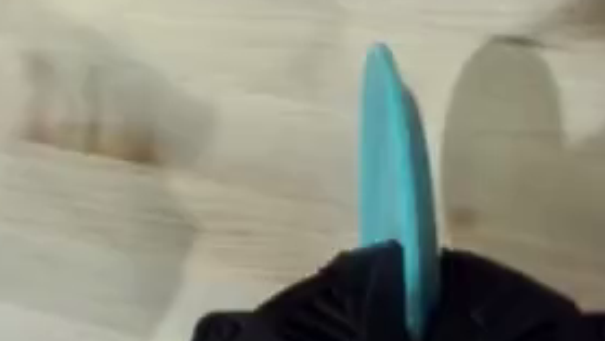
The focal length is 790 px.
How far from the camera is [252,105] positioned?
39.9 centimetres

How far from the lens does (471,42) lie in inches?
14.13

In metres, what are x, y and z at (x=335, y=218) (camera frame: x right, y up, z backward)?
(0.016, -0.023, -0.389)

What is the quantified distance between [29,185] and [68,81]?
0.201 feet

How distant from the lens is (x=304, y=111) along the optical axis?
15.35 inches

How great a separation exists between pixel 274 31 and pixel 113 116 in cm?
9.7

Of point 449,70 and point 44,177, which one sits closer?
point 449,70

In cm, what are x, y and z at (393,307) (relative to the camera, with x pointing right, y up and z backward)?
(1.9, -2.8, -16.1)

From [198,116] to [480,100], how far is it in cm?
14.2

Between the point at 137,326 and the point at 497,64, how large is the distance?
23.2cm

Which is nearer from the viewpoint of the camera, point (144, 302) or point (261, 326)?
point (261, 326)

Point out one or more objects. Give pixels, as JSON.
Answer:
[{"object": "cyan plate", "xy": [400, 177]}]

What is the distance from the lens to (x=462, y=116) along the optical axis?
0.36m

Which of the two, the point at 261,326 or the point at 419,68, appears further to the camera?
the point at 419,68

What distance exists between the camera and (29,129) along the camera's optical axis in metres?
0.44

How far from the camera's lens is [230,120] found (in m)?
0.40

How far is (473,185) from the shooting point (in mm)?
365

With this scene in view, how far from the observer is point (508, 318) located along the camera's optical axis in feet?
0.49
